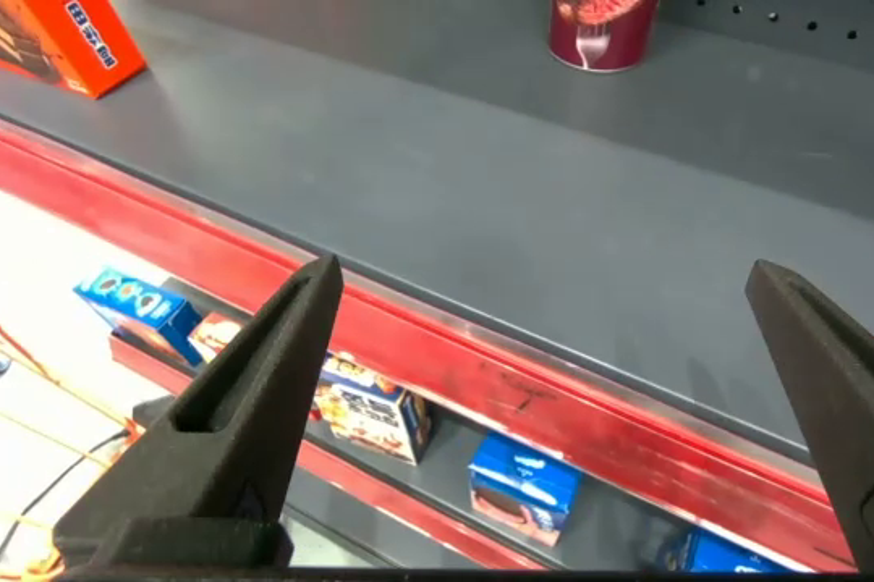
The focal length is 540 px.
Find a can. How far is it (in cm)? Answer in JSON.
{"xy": [601, 29], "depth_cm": 32.8}
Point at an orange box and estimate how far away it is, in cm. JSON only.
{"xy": [65, 42], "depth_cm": 27.9}
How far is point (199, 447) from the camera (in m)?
0.073
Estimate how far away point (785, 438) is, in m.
0.203
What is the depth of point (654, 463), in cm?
21.7
